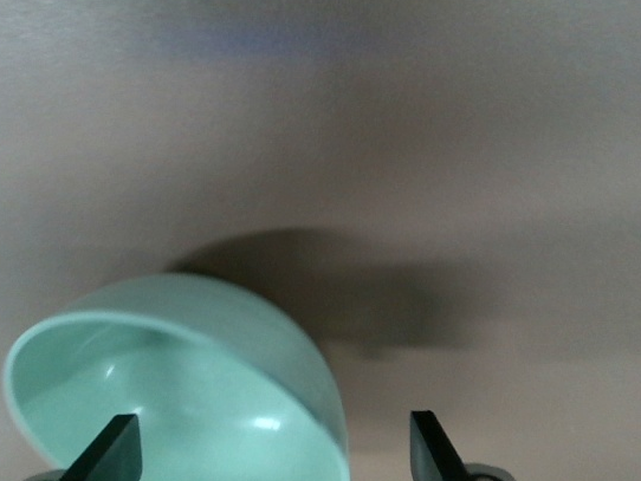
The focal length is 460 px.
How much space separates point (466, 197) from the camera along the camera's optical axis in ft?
0.463

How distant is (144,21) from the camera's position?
0.442 feet

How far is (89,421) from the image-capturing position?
0.198 metres

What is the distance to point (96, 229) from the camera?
17.8cm

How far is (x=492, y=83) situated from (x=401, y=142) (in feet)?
0.096

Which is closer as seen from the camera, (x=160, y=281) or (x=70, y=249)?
(x=160, y=281)

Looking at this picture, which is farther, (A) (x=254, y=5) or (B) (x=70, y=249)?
(B) (x=70, y=249)

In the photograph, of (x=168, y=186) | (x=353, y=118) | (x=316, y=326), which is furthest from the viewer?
(x=316, y=326)

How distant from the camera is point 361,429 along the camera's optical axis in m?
0.211

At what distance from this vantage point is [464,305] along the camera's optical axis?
0.541ft

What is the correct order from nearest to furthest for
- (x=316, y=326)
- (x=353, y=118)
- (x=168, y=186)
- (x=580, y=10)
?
(x=580, y=10), (x=353, y=118), (x=168, y=186), (x=316, y=326)

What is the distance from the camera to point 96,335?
0.187 metres

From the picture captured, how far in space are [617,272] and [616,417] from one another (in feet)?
0.226

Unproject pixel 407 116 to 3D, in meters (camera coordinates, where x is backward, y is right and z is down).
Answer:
(-0.134, 0.025, -0.036)

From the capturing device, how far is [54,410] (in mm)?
188

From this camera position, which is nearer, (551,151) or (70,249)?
(551,151)

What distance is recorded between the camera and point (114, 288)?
0.165 meters

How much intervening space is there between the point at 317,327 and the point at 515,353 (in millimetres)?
75

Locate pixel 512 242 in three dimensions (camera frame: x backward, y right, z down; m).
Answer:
(-0.146, 0.061, 0.001)

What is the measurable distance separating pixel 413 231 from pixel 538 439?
11.2 cm

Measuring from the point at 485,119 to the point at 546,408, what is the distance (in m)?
0.120

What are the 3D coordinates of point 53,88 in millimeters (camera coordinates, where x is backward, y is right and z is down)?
(-149, -88, -51)

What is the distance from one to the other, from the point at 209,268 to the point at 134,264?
0.109 feet
